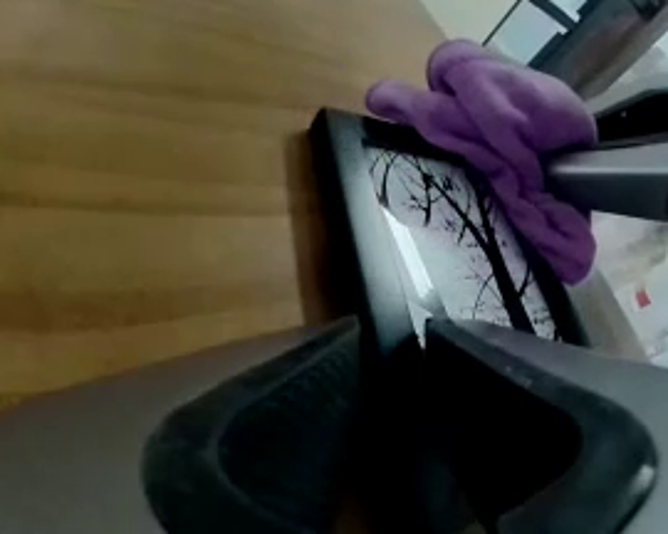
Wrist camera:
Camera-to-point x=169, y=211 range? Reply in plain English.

Maybe 11.3 cm.

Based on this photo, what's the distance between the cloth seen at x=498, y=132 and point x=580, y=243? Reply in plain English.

Around 6.9 cm, point to point.

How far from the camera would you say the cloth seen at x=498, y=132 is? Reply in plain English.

I'd say 14.2 cm.

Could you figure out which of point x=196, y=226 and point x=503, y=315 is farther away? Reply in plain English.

Probably point x=503, y=315.

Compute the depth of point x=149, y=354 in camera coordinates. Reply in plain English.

It's about 9.6 cm away.

